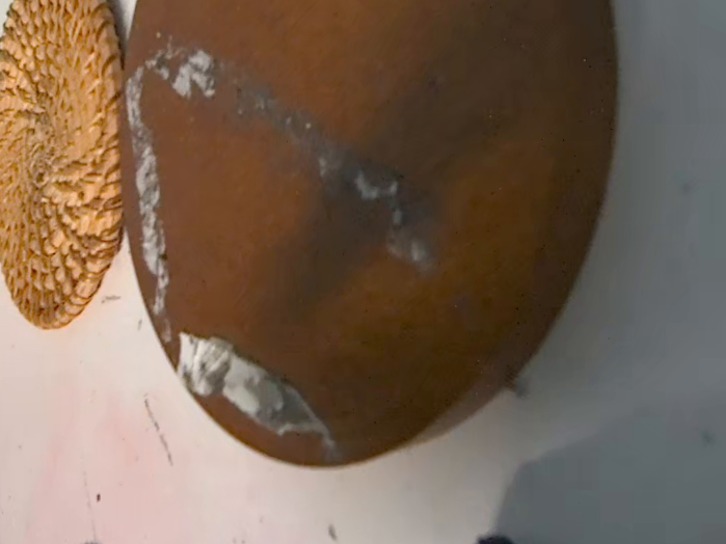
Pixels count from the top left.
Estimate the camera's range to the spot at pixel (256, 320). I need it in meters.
about 0.119 m
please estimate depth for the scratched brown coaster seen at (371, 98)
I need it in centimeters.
about 9.9 cm
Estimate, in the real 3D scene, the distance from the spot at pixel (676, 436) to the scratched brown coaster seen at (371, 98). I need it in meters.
about 0.053 m
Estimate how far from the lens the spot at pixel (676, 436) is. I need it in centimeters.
about 8.6 cm
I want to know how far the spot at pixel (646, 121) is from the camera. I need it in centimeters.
about 8.5 cm
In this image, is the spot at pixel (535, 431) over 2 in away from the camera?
yes
